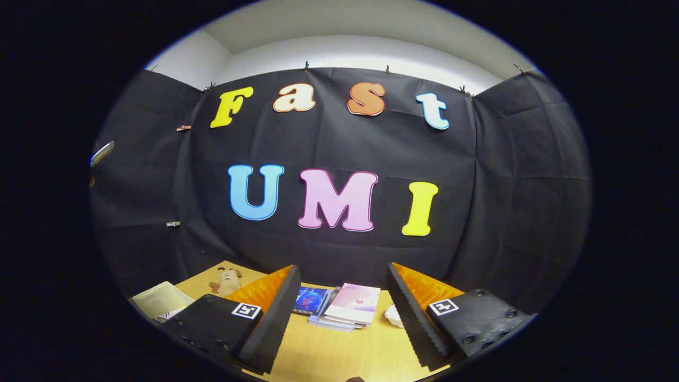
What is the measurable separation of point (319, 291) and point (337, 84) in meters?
1.199

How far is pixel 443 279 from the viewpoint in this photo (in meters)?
0.842

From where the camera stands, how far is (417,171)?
2.666ft

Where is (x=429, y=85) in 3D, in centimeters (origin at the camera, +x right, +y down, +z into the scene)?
(54.1, -81.5, 77.7)

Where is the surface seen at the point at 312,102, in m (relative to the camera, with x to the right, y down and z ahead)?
(-0.175, -0.607, 0.815)

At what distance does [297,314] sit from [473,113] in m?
1.584

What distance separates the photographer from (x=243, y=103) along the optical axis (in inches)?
32.74

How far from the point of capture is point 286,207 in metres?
0.838

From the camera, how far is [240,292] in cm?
8.4

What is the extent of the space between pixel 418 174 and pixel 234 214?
1041mm

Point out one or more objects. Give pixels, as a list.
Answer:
- wooden table (328, 355)

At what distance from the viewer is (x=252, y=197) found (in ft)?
2.782

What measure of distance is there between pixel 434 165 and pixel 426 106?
41.5cm

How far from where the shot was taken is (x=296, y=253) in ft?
2.773

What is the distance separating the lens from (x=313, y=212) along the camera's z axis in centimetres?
83.1
